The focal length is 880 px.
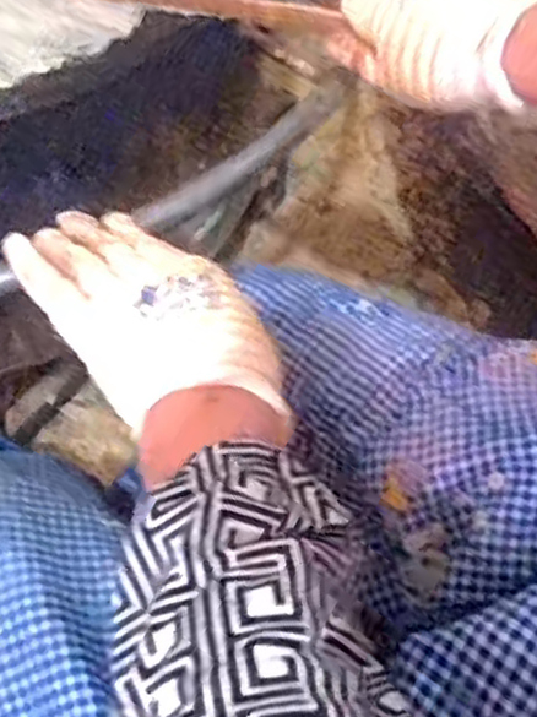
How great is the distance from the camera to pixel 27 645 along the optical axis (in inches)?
15.58

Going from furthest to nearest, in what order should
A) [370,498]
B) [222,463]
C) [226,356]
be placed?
[370,498] > [226,356] > [222,463]

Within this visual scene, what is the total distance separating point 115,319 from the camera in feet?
1.333

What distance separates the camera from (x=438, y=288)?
106.6cm

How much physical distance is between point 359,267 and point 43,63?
2.023ft

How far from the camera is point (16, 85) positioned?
0.496 m

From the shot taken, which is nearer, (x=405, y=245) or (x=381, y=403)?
(x=381, y=403)

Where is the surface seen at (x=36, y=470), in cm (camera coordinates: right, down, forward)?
(-12.7, 6.0, 48.2)

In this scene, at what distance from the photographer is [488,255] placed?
1091 millimetres

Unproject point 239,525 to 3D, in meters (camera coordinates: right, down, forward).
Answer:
(-0.011, 0.058, 0.317)

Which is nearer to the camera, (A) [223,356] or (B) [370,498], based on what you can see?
(A) [223,356]

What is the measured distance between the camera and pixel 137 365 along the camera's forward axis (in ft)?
1.294

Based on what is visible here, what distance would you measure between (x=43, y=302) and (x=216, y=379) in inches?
4.09

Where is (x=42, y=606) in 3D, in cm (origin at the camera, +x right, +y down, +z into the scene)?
(-10.2, 11.1, 40.4)

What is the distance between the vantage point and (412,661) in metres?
0.363

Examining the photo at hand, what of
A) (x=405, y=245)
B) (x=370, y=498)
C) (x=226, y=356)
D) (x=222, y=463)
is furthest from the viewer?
(x=405, y=245)

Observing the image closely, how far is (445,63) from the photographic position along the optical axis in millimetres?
460

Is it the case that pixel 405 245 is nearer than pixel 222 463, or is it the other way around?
pixel 222 463

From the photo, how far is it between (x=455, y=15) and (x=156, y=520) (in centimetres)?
31.2

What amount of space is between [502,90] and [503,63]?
0.045 feet

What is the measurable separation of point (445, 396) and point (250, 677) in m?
0.202

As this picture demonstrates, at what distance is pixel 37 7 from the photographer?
0.521 meters

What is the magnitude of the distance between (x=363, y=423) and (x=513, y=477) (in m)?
0.076
